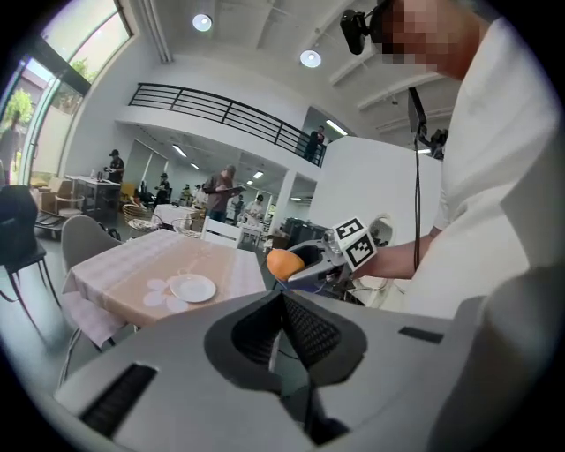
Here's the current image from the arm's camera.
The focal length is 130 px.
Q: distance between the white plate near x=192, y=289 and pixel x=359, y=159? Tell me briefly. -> Straight-line distance, the white plate near x=192, y=289 to pixel x=359, y=159: 352 cm.
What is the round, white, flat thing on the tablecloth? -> It is a plate.
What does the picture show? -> It shows a person in a white shirt using a gripper to hold an orange, round object near a table with a plate, in a large room with other people.
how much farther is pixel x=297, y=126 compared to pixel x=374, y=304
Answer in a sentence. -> Subtracting the depth of pixel x=374, y=304 from that of pixel x=297, y=126 gives 215 cm.
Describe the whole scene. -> A fisheye view shows a bright, high-ceilinged room with an upper railing, tables, chairs and several people in the background. On the right, a person in a white shirt operates a gripper with black-and-white markers that holds an orange, round object. A table with a checked cloth and a white plate stands to the left, and dark gripper fingers are in the foreground.
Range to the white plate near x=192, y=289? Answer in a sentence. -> The camera is separated from the white plate near x=192, y=289 by 38 cm.
